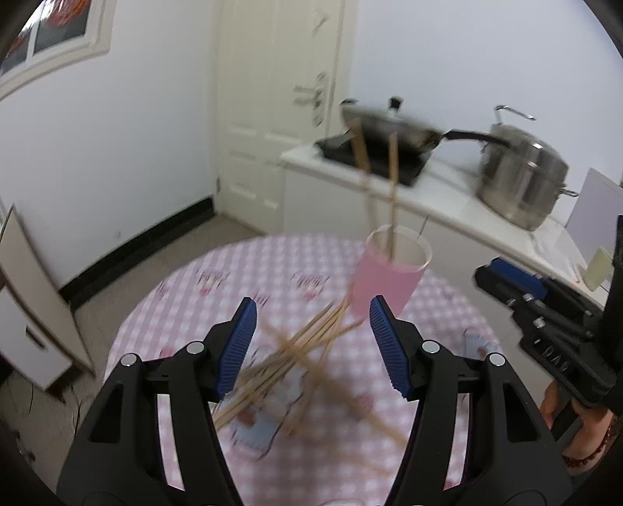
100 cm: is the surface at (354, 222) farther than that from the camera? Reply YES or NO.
NO

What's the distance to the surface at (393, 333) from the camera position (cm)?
Around 8.7 cm.

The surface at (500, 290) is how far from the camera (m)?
I'd say 0.126 m.

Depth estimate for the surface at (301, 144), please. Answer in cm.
Depth: 111.1 cm.

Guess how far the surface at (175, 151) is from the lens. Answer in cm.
127.9 cm from the camera.

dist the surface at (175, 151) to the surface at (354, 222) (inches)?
Close to 51.8 in.

